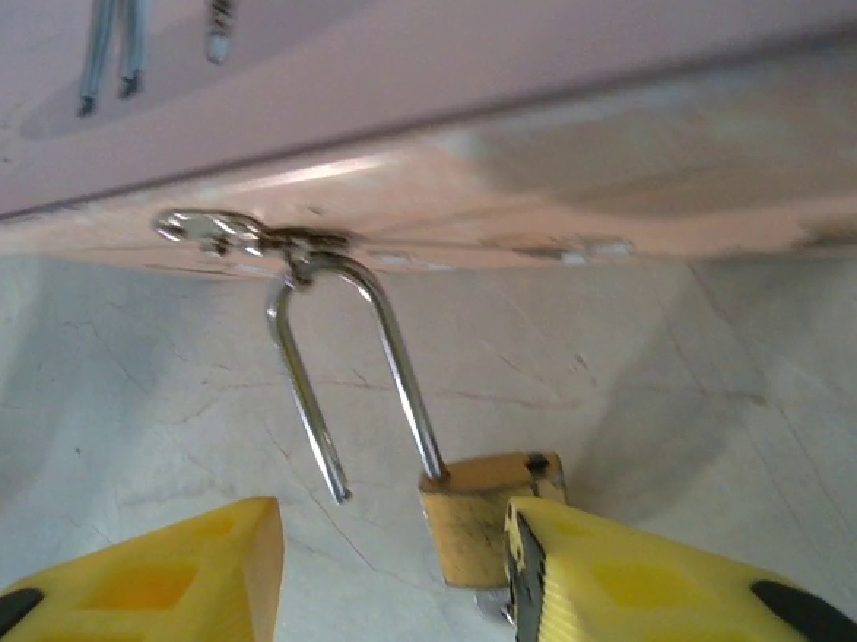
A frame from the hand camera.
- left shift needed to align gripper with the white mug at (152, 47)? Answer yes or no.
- There isn't a white mug in this view.
